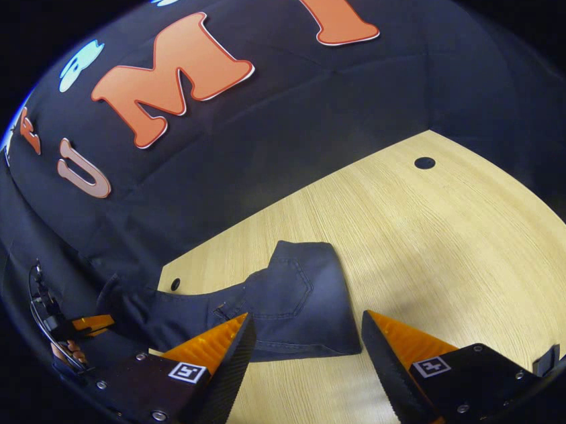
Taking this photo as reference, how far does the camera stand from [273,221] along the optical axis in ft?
1.919

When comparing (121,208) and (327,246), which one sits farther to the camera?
(121,208)

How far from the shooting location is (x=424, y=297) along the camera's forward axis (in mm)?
240

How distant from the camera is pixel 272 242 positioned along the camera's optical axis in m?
0.525

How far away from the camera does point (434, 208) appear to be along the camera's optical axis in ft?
1.109

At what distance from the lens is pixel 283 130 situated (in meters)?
0.473

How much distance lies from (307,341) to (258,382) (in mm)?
156

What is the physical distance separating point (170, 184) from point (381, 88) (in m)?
0.628

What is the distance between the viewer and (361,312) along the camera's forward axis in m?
0.282

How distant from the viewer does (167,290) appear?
0.655 m

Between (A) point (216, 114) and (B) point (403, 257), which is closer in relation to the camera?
(B) point (403, 257)

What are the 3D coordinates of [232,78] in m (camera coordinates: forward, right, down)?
(0.358, -0.112, -0.319)

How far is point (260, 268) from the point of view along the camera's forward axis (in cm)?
48.4

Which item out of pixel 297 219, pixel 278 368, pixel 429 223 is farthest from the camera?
pixel 297 219

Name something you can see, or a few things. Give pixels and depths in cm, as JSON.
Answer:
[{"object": "wooden table", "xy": [440, 248], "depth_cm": 27.9}]

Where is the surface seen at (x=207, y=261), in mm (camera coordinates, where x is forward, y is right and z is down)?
(630, -242, 174)

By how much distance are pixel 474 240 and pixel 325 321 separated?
0.288 metres

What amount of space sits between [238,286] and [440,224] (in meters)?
0.446
